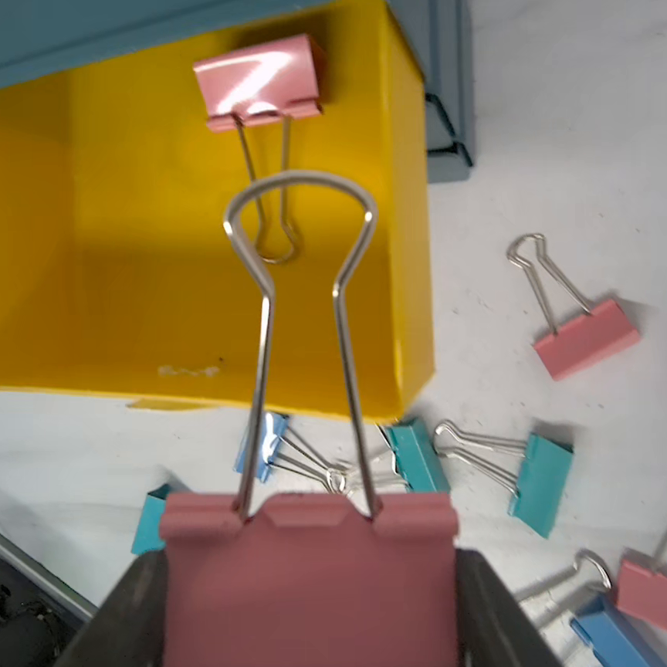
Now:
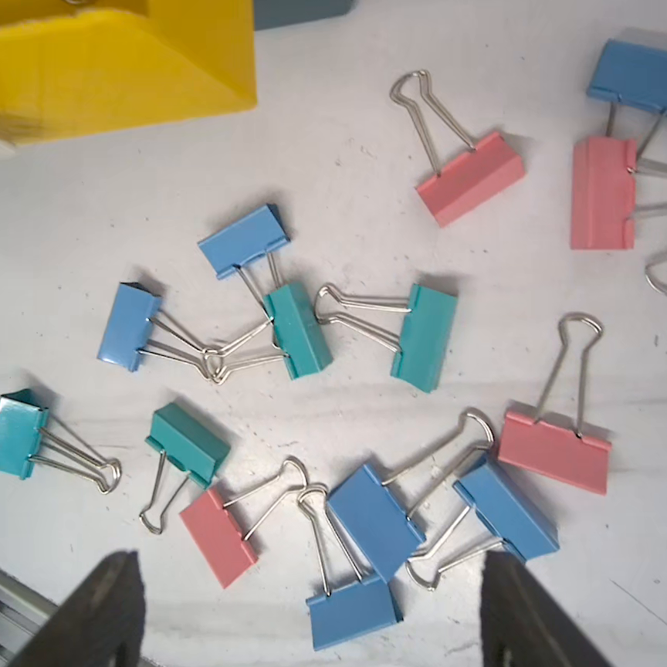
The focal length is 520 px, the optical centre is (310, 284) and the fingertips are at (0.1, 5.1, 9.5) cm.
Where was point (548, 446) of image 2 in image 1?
[665, 598]
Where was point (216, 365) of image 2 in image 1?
[340, 483]
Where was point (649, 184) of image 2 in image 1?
out of view
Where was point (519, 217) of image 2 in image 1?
[635, 377]
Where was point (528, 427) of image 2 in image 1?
[645, 577]
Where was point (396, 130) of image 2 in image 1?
[512, 286]
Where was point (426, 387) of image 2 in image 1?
[543, 531]
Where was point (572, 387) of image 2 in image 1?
out of view
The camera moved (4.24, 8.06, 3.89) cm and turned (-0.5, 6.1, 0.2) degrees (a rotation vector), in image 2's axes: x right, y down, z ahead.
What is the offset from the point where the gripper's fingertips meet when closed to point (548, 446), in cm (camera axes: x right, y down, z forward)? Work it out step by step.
In image 1: (665, 598)
Lens distortion: small, but non-square pixels can throw off triangulation
Estimated depth ≈ 26.4 cm
Right of the camera ≈ 12.1 cm
Down from the camera ≈ 7.7 cm
Offset = (right, down, depth) - fingertips = (12.1, 7.7, 26.4) - (0.1, 5.1, 9.5) = (12.0, 2.6, 16.9) cm
Between the fingers? no
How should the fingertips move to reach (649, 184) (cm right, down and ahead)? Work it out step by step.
In image 1: out of view, so can't triangulate
Estimated depth ≈ 25.8 cm
Right of the camera ≈ 16.9 cm
Down from the camera ≈ -4.7 cm
Offset = (right, down, depth) - fingertips = (16.9, -4.7, 25.8) - (0.1, 5.1, 9.5) = (16.8, -9.8, 16.3) cm
Between the fingers? no
